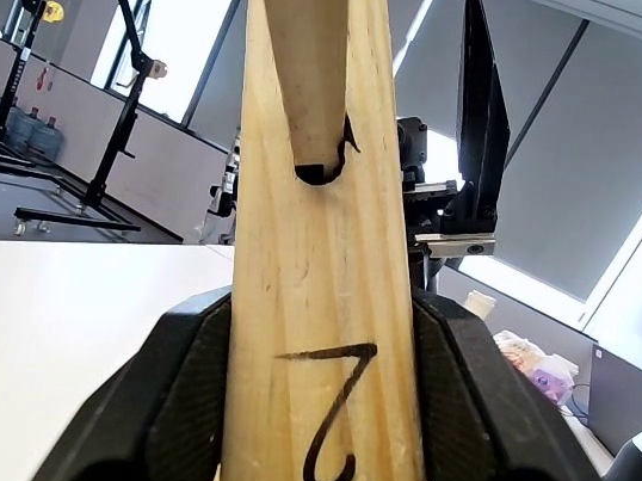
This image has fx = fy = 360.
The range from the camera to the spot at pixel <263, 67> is 9.8 cm.
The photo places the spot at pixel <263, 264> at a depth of 8.3 cm.
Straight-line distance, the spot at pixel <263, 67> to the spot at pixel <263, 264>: 5.3 cm.
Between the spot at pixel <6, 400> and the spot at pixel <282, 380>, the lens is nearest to the spot at pixel <282, 380>.
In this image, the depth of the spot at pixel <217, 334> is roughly 7.6 cm.
